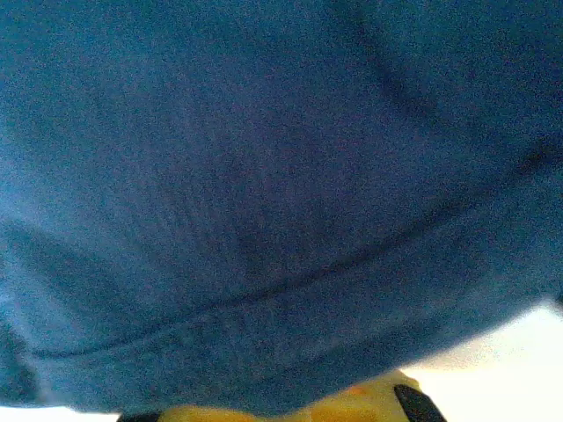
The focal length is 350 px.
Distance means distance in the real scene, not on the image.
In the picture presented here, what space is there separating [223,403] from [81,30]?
0.10 metres

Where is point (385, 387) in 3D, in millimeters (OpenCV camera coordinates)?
(19, 31, 62)

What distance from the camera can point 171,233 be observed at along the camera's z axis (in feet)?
0.32

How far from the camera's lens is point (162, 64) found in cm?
9.4

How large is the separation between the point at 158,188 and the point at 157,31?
0.04 m

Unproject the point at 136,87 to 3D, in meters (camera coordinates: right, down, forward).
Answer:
(-0.040, -0.035, 0.095)

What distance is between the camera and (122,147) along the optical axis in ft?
0.32

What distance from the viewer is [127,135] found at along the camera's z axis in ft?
0.32

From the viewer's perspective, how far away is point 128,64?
94 millimetres

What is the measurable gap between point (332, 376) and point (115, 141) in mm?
83

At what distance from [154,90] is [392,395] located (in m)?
0.09

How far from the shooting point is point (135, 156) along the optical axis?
97 millimetres

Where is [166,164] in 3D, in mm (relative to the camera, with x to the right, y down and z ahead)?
(-32, -14, 96)

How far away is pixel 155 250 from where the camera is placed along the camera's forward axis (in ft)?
0.32

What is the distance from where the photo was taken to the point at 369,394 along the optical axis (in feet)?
0.20

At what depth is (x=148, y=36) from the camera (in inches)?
3.65
